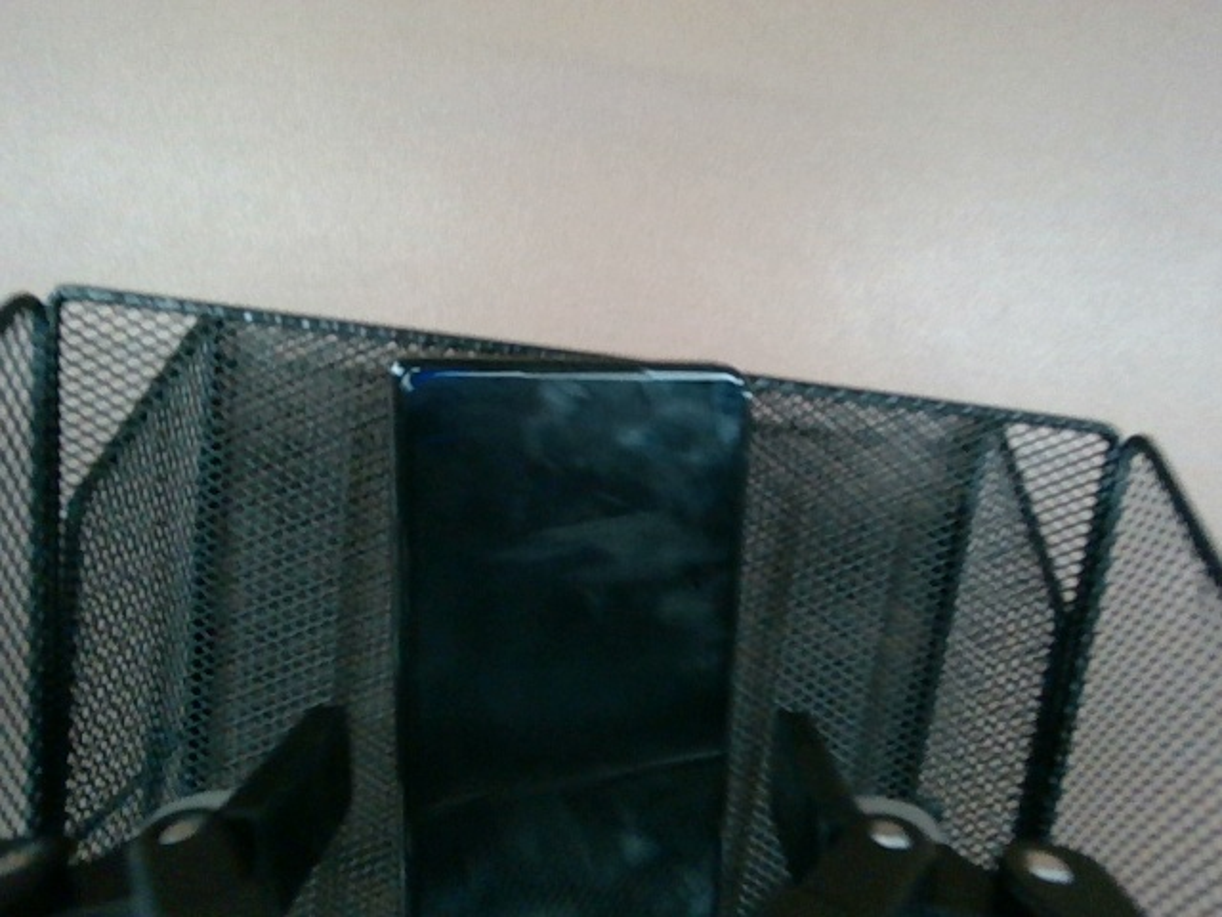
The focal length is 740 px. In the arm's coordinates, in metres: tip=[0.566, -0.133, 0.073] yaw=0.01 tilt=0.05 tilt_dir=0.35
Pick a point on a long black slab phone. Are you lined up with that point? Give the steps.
Long black slab phone: pixel (568, 631)
Where the gripper would land: (566, 730)
Offset right in the image ~ 0.000 m
Offset up in the image ~ 0.033 m
Image right, in the arm's axes = (cos(yaw), sin(yaw)) = (cos(0.01), sin(0.01)) = (1.000, 0.010)
Image up, in the arm's axes = (-sin(yaw), cos(yaw)) = (-0.010, 1.000)
Move = offset right * image right + offset up * image up = 0.000 * (1.000, 0.010) + 0.033 * (-0.010, 1.000) = (0.000, 0.033) m
Goal = tip + move = (0.566, -0.133) + (0.000, 0.033) = (0.566, -0.100) m
Length of the move = sqrt(0.000**2 + 0.033**2) = 0.033 m
Lined up (within 0.02 m)? 0.033 >= 0.02, so no
